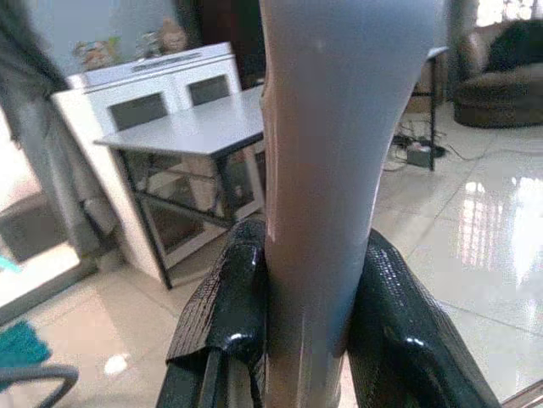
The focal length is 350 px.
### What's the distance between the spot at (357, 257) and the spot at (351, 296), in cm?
0.9 centimetres.

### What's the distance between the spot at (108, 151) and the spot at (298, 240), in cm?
125.0 centimetres.

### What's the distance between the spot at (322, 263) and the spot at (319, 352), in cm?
2.4 centimetres.

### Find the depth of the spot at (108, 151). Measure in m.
1.162 metres.

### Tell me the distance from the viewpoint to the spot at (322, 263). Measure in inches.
2.4 inches.

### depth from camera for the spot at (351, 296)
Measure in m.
0.068 metres.

